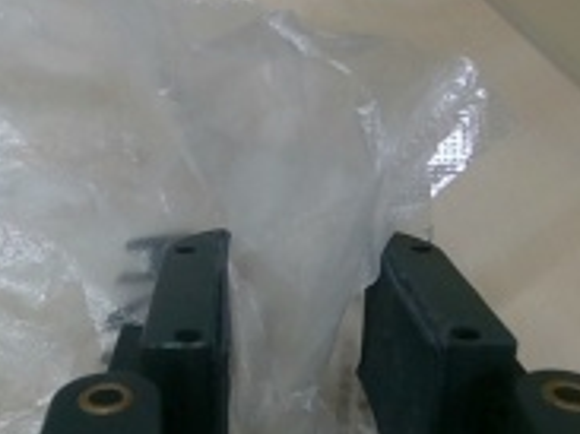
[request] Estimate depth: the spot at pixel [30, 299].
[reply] Maybe 13.6 cm.
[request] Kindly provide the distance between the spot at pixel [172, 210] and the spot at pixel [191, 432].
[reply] Estimated: 8.0 cm.
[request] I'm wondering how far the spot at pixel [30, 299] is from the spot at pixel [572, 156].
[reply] My estimate is 12.2 cm.
